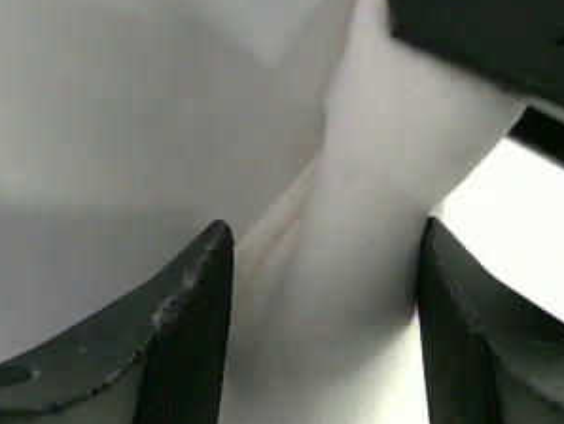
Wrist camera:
Query: distance camera the roll at (409, 148)
Use a full sentence.
Result: From the viewpoint of this photo, the roll at (409, 148) is 14.9 centimetres away.
Query: From the camera's point of view, how much farther is the point at (528, 188) than the point at (129, 209)? Use a full sentence.
Result: The point at (528, 188) is more remote from the camera than the point at (129, 209) by 9.7 centimetres.
Query: Which has the lower depth value, the point at (536, 258) or the point at (131, 277)? Use a full sentence.
Result: For the point at (536, 258) versus the point at (131, 277), closer to the camera is the point at (131, 277).
Query: Give the depth of the point at (38, 57) relative to the camera. Use a full sentence.
Result: The point at (38, 57) appears at a camera distance of 11.6 centimetres.
Query: What's the z-distance of the point at (258, 307) from the camera? Use a full sentence.
Result: The point at (258, 307) sits 16.8 centimetres from the camera.
